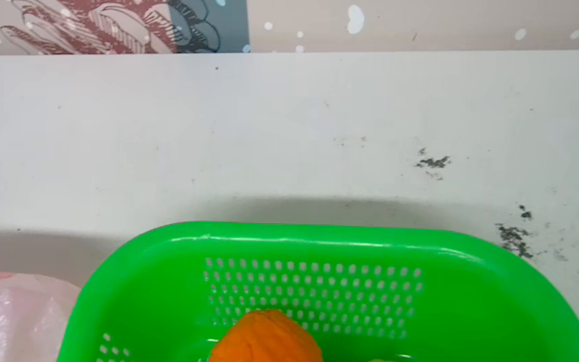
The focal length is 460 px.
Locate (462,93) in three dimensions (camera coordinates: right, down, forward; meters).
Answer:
(0.159, -0.074, 0.480)

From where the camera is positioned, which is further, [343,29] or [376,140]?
[343,29]

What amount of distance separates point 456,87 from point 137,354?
0.379 m

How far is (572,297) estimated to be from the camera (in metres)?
0.355

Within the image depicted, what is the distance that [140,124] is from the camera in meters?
0.466

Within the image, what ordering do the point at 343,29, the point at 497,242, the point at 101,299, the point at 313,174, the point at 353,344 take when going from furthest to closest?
1. the point at 343,29
2. the point at 313,174
3. the point at 497,242
4. the point at 353,344
5. the point at 101,299

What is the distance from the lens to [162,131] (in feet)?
1.509

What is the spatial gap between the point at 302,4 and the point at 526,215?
0.287 meters

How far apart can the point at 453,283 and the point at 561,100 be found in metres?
0.277

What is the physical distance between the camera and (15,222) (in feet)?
1.293

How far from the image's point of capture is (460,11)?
1.667ft

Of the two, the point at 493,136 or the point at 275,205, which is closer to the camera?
the point at 275,205

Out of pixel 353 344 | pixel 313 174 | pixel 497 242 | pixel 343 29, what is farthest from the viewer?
pixel 343 29

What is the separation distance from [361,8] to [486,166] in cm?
19.9

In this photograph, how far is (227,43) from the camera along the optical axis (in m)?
0.540

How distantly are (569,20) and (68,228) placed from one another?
1.687ft

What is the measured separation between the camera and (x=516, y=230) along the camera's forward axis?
0.389 meters

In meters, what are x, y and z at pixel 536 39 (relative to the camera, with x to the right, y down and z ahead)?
(0.242, -0.128, 0.526)

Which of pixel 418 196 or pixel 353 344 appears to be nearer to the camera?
pixel 353 344

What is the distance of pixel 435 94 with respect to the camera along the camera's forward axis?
481 mm

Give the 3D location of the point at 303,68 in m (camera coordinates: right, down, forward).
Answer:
(0.011, -0.108, 0.508)

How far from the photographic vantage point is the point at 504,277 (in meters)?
0.259

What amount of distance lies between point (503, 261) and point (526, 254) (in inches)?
5.16
